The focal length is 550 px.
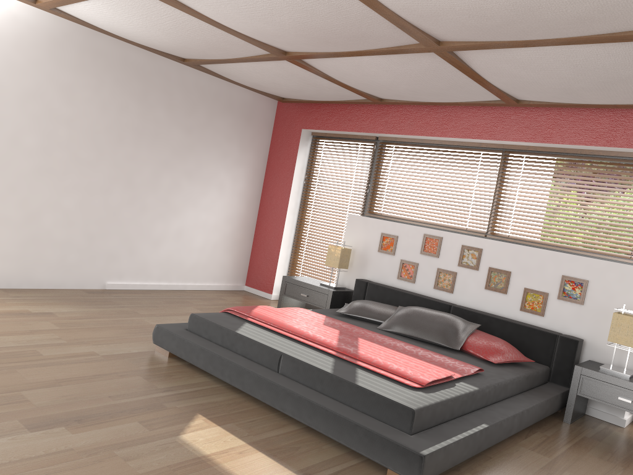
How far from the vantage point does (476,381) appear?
11.2ft

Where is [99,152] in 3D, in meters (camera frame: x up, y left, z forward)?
(0.82, 2.09, 5.28)

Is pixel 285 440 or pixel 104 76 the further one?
pixel 104 76

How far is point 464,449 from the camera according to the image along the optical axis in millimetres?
2776

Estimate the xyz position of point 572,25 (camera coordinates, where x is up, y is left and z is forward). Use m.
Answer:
(1.09, -1.32, 2.81)

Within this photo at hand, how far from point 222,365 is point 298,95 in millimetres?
3376

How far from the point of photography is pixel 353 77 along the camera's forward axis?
4636 mm

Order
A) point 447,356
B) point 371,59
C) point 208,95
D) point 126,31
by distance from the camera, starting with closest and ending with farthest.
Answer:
point 447,356, point 371,59, point 126,31, point 208,95

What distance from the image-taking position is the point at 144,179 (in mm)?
5687

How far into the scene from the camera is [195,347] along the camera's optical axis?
11.7 ft

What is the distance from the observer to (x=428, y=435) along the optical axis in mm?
2710

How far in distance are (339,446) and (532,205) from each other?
3.09 meters

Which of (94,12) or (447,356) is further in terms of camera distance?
(94,12)

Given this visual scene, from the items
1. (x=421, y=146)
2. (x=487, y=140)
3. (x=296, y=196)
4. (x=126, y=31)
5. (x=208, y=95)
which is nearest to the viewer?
(x=126, y=31)

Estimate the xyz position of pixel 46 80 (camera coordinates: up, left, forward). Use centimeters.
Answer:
(138, 237, 481)

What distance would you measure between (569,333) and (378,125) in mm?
2814

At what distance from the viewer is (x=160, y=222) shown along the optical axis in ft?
19.4

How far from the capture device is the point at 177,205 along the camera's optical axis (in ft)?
19.8

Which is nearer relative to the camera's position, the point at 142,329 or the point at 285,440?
the point at 285,440

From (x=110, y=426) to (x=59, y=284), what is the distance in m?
3.03

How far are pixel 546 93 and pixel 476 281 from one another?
1721 millimetres

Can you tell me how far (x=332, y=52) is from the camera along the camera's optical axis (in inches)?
162

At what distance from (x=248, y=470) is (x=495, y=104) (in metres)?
3.70
